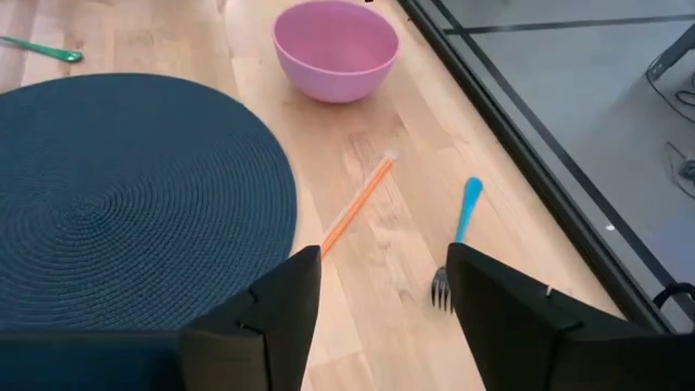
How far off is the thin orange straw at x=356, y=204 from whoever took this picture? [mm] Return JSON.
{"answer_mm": 367}
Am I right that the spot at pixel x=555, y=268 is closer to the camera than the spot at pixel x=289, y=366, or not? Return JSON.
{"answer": false}
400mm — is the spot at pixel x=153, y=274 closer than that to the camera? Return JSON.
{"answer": true}
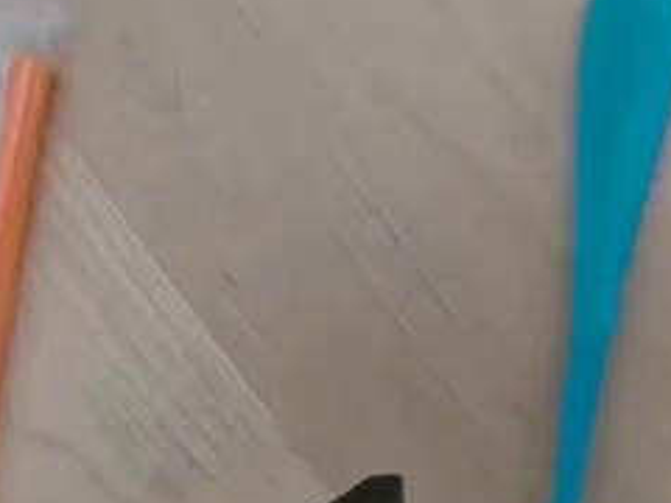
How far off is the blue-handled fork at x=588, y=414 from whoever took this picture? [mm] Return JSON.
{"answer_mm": 146}
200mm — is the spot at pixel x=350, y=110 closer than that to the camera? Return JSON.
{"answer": true}
